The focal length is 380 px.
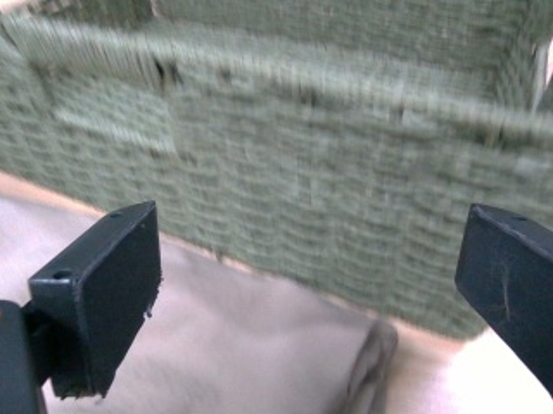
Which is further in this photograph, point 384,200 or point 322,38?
point 322,38

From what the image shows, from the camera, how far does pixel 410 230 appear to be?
0.143 metres

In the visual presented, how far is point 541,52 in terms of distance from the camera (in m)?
0.223

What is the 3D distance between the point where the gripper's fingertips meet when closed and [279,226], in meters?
0.062

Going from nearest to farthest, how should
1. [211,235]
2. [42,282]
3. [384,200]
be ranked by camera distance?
[42,282] → [384,200] → [211,235]

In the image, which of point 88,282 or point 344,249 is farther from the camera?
point 344,249

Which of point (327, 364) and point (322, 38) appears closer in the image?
point (327, 364)

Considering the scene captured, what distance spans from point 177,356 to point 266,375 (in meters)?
0.044

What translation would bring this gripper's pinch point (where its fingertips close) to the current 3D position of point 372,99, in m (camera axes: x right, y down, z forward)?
(0.022, -0.039, 0.001)

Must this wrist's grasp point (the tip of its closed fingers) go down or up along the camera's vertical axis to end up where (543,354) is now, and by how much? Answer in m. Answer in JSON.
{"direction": "down", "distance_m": 0.021}

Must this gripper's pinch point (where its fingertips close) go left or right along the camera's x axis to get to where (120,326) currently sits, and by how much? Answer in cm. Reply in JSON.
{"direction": "left", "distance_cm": 3.9}

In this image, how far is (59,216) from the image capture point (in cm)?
20.8

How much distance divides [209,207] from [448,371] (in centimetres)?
13.6

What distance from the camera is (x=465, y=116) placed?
4.18 inches

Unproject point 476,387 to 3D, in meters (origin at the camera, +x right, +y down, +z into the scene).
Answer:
(0.089, 0.081, 0.169)

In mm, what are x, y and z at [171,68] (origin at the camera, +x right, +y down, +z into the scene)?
(-39, -51, 138)

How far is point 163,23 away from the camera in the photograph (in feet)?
1.380

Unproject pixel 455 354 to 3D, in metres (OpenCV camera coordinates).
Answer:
(0.084, 0.070, 0.178)

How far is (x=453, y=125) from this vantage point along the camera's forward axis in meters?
0.109

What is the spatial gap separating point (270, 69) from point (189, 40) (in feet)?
1.027

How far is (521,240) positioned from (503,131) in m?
0.043

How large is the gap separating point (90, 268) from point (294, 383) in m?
0.119

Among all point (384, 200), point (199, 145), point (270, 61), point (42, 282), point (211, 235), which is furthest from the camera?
point (270, 61)

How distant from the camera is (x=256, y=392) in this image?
16.5cm

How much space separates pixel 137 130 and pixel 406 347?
16.4cm

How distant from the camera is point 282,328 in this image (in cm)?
17.3

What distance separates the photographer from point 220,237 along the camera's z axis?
201 millimetres
